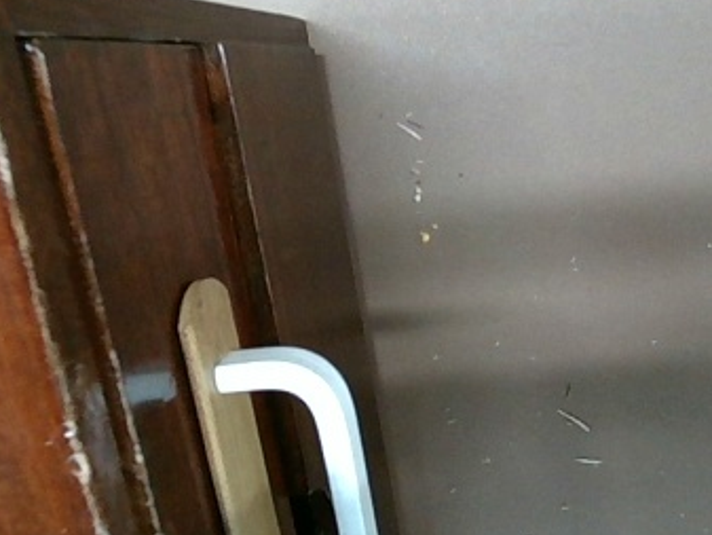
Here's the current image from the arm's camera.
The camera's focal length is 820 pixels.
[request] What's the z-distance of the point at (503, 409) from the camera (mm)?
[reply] 358
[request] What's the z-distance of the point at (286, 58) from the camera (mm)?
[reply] 288
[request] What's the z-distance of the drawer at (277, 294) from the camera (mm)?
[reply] 252
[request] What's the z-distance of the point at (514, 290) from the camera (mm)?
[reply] 344
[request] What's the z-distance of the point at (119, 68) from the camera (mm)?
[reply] 180
